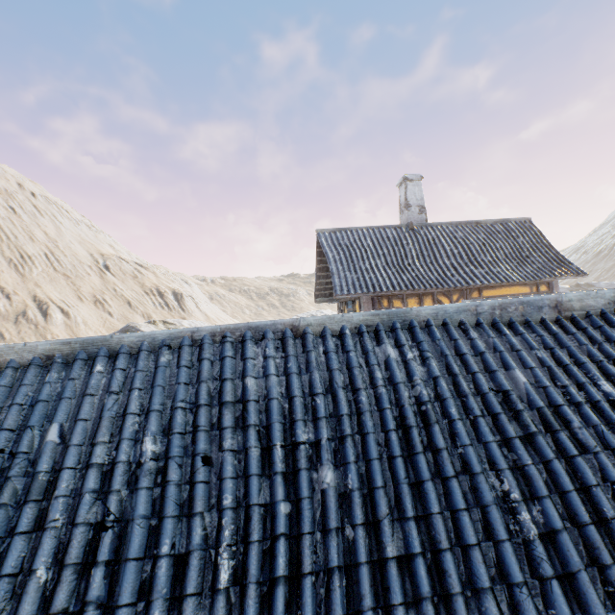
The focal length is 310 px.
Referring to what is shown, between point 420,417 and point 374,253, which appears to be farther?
point 374,253

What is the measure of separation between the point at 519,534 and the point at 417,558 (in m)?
0.76

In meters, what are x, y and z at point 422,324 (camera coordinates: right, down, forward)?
(1.19, 0.17, 3.19)

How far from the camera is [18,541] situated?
190 cm

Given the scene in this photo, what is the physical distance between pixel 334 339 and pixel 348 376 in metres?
0.40

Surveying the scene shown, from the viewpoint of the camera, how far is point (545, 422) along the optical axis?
2.57 m

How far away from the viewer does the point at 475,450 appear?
8.01ft

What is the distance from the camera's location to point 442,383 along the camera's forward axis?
2723 mm

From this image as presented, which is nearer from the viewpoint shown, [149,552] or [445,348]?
[149,552]

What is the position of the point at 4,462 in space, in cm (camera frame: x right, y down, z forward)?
(-221, 113, 225)

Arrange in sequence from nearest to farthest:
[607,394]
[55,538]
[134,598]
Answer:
[134,598]
[55,538]
[607,394]

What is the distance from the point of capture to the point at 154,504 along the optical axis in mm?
2127

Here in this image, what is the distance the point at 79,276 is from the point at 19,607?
68580 mm

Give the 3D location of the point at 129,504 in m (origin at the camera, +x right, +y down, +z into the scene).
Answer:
(-1.22, 1.35, 2.11)

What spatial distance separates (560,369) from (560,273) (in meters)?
11.9

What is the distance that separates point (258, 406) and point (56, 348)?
194 cm

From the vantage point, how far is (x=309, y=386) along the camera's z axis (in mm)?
2709

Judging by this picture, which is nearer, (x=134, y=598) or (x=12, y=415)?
(x=134, y=598)

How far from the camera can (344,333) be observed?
9.96 feet

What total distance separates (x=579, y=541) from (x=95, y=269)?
74.4 meters

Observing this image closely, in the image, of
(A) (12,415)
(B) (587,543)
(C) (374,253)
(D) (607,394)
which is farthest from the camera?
(C) (374,253)

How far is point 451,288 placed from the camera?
1130 centimetres

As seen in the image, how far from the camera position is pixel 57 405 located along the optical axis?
8.23 ft
